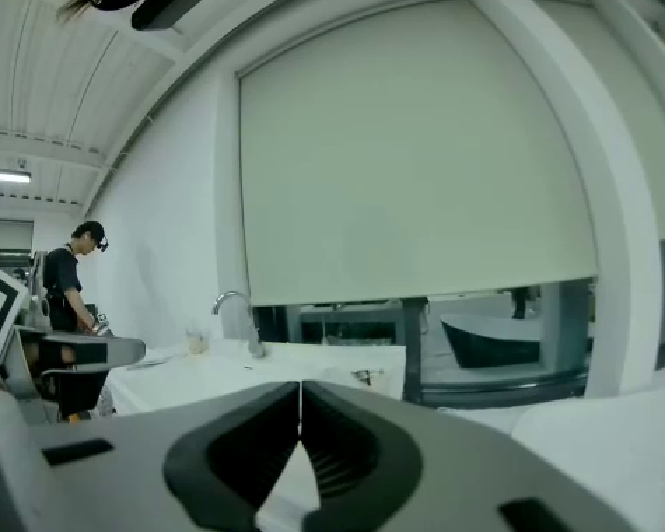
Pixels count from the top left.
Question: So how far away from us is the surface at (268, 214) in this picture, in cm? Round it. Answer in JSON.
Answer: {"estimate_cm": 100}

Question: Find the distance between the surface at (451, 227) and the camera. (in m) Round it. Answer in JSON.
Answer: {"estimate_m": 0.73}

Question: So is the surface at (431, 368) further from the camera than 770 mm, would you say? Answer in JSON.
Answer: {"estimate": true}

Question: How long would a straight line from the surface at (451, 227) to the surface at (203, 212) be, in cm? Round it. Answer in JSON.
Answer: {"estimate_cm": 109}

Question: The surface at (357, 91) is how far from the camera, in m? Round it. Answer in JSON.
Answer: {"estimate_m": 0.84}

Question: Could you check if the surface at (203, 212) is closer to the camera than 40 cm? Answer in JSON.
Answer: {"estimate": false}

